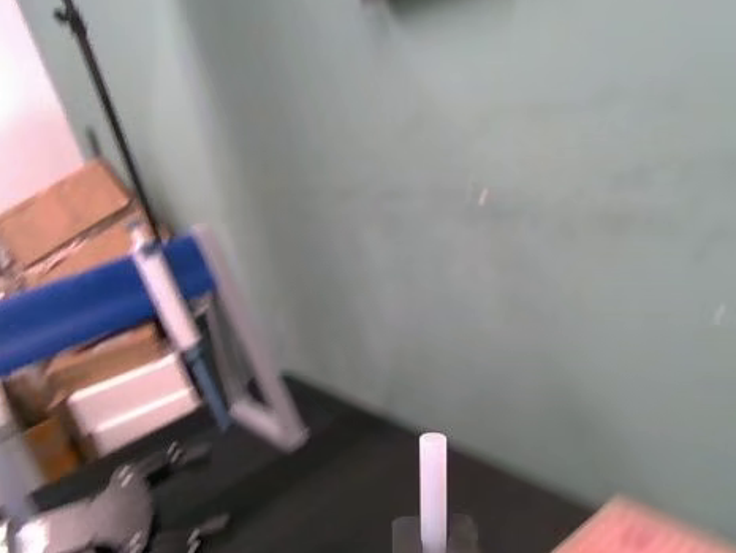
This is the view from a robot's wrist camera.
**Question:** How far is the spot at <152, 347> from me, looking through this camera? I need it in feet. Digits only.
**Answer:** 6.0

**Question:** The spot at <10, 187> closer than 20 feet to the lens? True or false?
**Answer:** true

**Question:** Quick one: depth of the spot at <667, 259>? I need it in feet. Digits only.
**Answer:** 2.3

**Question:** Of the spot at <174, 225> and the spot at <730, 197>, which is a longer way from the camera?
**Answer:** spot at <174, 225>

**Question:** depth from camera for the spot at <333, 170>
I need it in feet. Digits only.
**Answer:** 3.8

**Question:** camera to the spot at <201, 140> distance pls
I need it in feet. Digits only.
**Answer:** 5.1

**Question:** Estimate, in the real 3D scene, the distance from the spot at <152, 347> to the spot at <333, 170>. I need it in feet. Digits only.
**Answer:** 3.1

